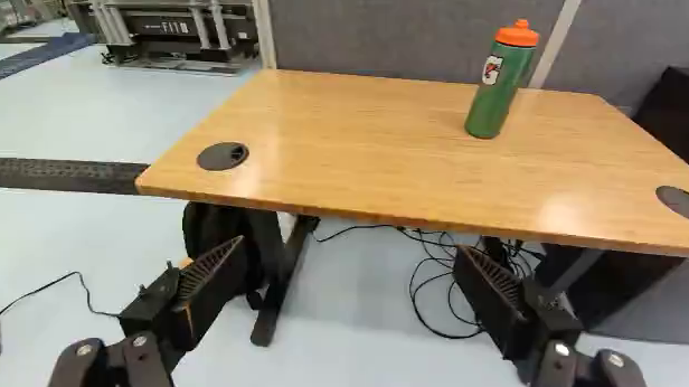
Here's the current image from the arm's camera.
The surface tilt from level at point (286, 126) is 0°.
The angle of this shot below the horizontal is 43°.
